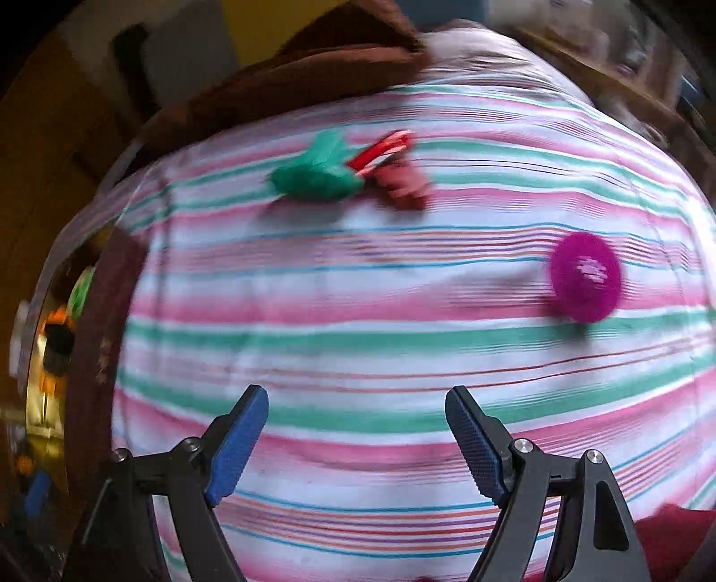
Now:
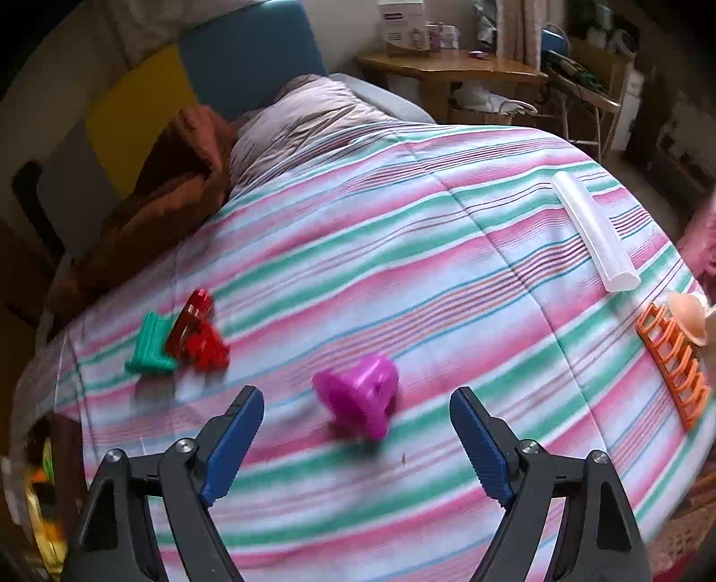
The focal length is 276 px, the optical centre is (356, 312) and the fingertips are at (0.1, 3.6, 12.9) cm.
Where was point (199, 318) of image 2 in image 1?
[399, 154]
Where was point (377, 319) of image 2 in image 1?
[579, 227]
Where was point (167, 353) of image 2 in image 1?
[351, 170]
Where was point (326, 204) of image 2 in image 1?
[525, 123]
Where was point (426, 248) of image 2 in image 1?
[610, 196]
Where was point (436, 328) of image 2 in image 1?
[621, 255]
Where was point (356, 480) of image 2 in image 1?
[565, 362]
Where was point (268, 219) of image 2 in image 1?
[467, 110]
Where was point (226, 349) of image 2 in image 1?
[430, 192]
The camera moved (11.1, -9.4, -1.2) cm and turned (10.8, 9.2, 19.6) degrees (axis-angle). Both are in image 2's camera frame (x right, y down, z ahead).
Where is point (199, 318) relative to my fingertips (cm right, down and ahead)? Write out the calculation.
Match in image 1: (399, 154)
Lens distortion: too large to triangulate
Depth ≈ 22.9 cm
Right of the camera ≈ -14.8 cm
Down from the camera ≈ 0.5 cm
Offset = (right, down, depth) - fingertips = (-14.8, 0.5, 22.9) - (0.1, 3.6, 12.9) = (-14.9, -3.1, 10.0) cm
Between the fingers? no
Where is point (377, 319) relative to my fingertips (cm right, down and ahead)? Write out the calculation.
Match in image 1: (579, 227)
Lens distortion: too large to triangulate
Depth ≈ 21.3 cm
Right of the camera = (x - centre x) · depth / focal length = (377 - 356) · 21.3 / 276 = 1.6 cm
Down from the camera = (y - centre y) · depth / focal length = (319 - 312) · 21.3 / 276 = 0.5 cm
Offset = (right, down, depth) - fingertips = (1.6, 0.5, 21.3) - (0.1, 3.6, 12.9) = (1.5, -3.1, 8.4) cm
Between the fingers? no
